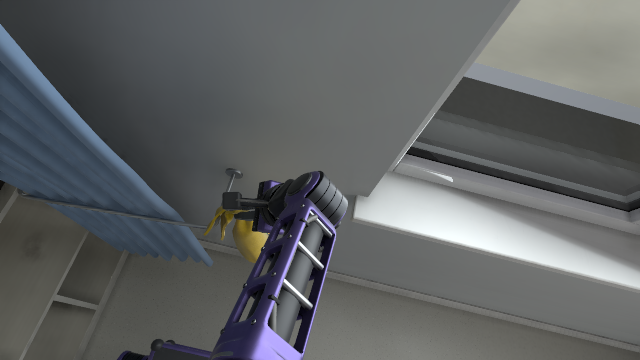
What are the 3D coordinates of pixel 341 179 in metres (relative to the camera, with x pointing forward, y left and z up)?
(0.798, -0.048, 0.001)

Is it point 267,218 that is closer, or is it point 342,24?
point 342,24

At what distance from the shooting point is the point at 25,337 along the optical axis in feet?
3.471

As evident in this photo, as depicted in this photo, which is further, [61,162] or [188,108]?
[188,108]

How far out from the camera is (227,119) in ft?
2.214

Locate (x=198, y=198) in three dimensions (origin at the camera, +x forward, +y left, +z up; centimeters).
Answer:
(110.6, 37.7, -5.7)

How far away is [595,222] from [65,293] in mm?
1833

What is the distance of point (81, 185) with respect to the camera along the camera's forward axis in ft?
2.168

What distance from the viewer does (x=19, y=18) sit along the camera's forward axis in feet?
1.782

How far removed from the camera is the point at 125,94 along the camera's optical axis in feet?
2.198

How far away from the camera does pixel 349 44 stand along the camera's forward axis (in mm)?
460

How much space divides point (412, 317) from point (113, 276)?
1.330 metres

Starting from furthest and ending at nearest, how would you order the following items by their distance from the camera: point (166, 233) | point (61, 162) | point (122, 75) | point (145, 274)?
1. point (145, 274)
2. point (166, 233)
3. point (122, 75)
4. point (61, 162)

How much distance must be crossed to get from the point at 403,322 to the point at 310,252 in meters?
1.449

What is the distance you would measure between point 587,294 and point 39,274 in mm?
1769

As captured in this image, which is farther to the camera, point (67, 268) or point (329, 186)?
point (67, 268)

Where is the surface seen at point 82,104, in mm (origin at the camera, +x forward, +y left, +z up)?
(736, 491, 156)

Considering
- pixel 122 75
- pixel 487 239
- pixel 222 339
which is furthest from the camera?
pixel 487 239

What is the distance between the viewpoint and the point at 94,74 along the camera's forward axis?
0.633 meters

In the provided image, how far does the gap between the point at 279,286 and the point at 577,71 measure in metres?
2.964

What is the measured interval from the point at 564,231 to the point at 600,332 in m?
1.112

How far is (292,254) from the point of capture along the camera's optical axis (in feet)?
1.155

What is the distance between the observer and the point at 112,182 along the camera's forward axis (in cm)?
57.2
